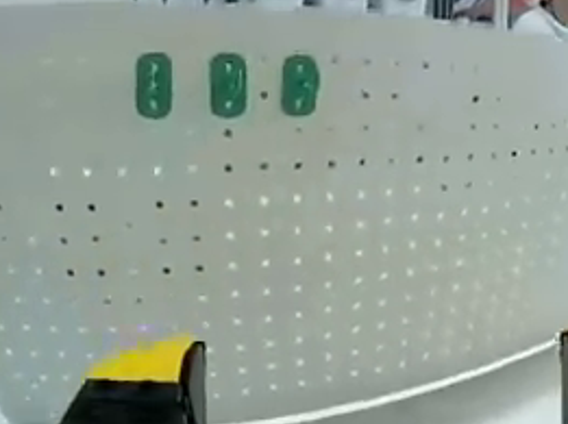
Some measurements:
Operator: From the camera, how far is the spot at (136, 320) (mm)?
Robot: It's roughly 353 millimeters from the lens.
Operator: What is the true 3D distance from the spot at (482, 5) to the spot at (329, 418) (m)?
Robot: Approximately 2.940 meters.
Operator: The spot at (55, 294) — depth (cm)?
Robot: Roughly 33.2 centimeters from the viewpoint.
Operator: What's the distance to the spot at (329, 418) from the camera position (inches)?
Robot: About 16.7 inches.
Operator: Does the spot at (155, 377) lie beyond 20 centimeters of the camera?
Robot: No
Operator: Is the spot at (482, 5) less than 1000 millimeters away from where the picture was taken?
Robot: No
